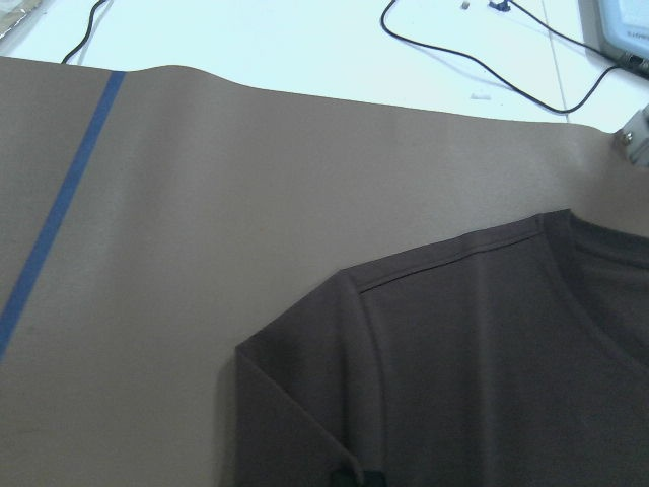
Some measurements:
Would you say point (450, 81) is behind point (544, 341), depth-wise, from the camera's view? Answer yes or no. yes
